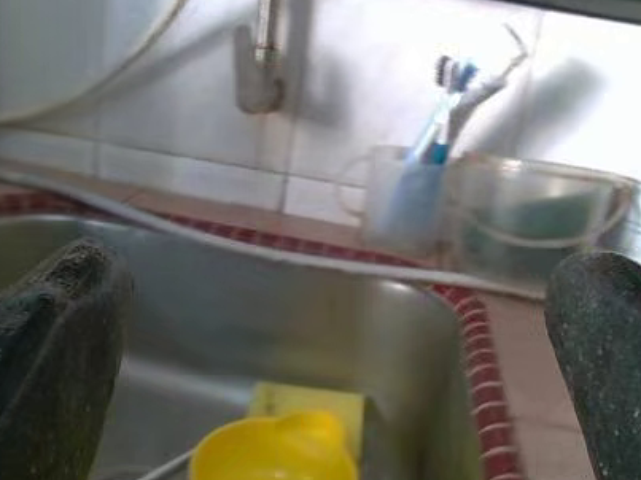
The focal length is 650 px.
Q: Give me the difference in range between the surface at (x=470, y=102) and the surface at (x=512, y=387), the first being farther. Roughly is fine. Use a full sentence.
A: The additional distance from the camera to the surface at (x=470, y=102), beyond the surface at (x=512, y=387), is 0.12 m.
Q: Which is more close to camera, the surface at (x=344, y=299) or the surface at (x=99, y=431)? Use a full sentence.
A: Of the two, the surface at (x=344, y=299) and the surface at (x=99, y=431), the one nearest the camera is the surface at (x=99, y=431).
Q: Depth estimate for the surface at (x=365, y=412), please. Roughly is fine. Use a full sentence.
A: The camera sees the surface at (x=365, y=412) at a depth of 0.53 m.
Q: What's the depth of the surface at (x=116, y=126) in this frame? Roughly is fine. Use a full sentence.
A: Along the camera's viewing axis, the surface at (x=116, y=126) is 0.60 m out.
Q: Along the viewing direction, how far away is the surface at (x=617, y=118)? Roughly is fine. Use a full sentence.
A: The image puts the surface at (x=617, y=118) at a depth of 0.54 m.
